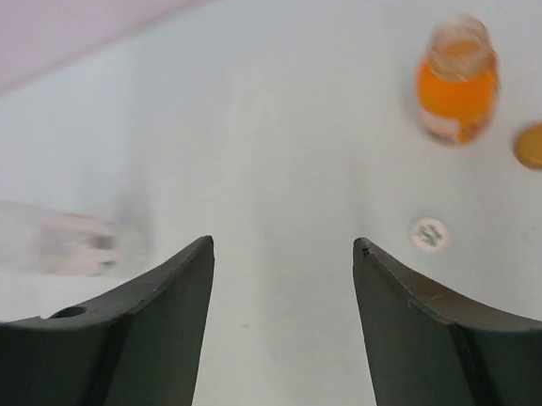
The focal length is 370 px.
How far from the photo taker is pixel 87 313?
0.07m

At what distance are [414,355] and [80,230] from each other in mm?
364

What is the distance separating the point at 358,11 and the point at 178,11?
0.932 feet

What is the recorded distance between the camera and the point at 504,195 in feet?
1.00

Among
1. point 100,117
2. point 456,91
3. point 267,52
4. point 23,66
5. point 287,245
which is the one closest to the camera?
point 456,91

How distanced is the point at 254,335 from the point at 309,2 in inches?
15.57

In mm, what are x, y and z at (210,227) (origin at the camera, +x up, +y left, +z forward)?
(-29, 69, 425)

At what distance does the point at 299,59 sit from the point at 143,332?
41.2cm

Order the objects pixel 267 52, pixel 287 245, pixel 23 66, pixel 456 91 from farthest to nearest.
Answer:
1. pixel 23 66
2. pixel 267 52
3. pixel 287 245
4. pixel 456 91

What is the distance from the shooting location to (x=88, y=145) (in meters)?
0.56

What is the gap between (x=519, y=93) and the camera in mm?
320

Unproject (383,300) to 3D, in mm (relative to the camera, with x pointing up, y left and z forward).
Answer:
(-27, -31, 101)

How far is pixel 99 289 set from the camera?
47.6cm

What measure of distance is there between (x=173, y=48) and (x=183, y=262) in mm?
502

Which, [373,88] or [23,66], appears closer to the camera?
[373,88]

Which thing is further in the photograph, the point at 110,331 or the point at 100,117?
the point at 100,117

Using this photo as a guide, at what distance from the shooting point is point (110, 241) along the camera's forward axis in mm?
398

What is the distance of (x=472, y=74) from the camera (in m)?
0.25

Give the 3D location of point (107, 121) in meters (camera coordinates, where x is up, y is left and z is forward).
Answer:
(0.122, 0.244, 0.559)

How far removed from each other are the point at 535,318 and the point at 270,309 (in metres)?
0.23

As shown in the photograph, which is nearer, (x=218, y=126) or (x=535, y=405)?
(x=535, y=405)

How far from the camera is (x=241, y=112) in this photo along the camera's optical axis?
451mm

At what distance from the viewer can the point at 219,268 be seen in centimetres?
40.5
